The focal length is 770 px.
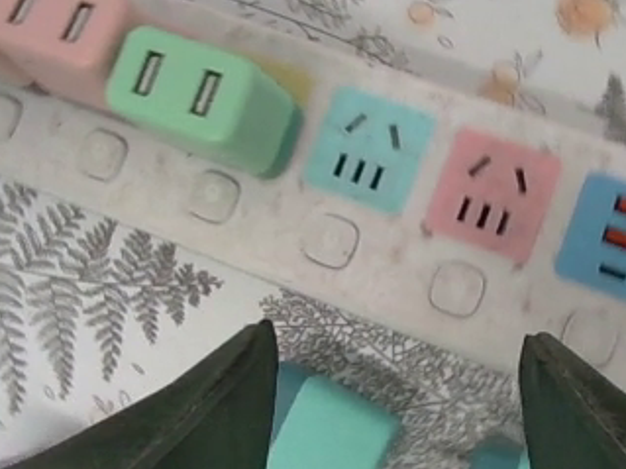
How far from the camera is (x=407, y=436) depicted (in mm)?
258

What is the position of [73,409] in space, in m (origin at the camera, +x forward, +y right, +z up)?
(0.288, -0.085, -0.063)

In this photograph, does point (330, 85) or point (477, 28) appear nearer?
point (330, 85)

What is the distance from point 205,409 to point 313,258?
5.50 inches

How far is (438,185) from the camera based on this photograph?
23.7cm

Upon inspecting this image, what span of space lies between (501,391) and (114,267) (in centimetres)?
14.6

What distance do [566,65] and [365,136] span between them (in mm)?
79

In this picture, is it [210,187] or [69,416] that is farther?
[69,416]

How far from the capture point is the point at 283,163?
0.819 feet

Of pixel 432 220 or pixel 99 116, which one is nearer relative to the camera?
pixel 432 220

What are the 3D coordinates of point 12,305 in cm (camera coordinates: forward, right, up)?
(30.0, -11.0, -2.6)

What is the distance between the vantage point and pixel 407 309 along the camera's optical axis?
0.23 metres

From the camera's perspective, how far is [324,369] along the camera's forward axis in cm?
26.8

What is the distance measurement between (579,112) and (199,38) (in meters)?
0.13

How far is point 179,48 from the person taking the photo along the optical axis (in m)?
0.21

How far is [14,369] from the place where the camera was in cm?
29.6

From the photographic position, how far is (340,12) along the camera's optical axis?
286 mm

